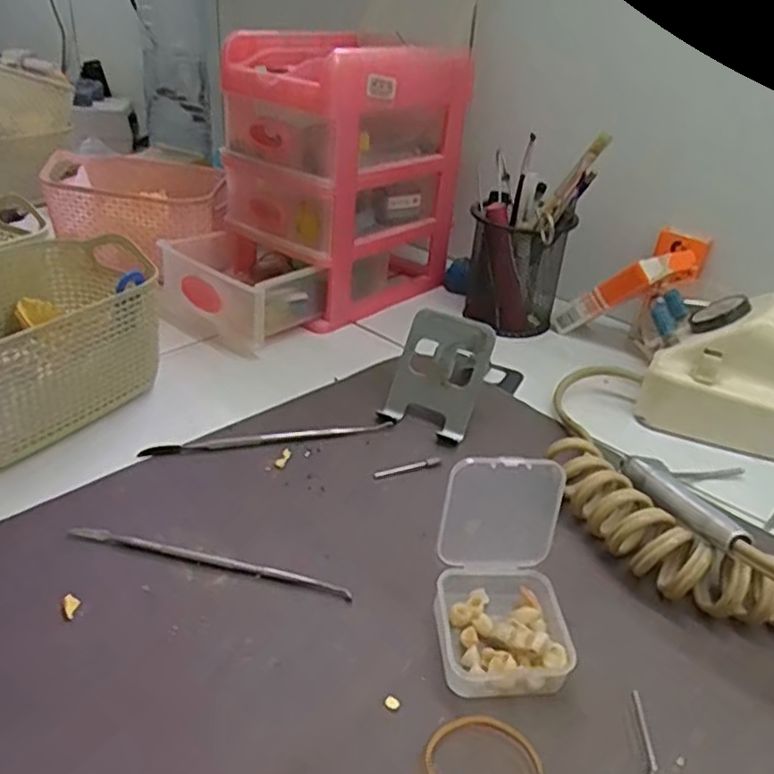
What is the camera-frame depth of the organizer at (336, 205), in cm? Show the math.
Edge pixels: (247, 30), (247, 351)
True size parallel to the image plane ≈ 27.6 cm
Size in the image = 351 - 30 = 321 px
Focal length ≈ 680 px
Depth = focal length · true size / size in the image = 680 · 27.6 / 321 = 58.5 cm
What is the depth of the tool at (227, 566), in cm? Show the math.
Edge pixels: (73, 528), (352, 594)
True size parallel to the image plane ≈ 14.2 cm
Size in the image = √((352 - 73)² + (594 - 528)²) = 287 px
Depth = focal length · true size / size in the image = 680 · 14.2 / 287 = 33.6 cm
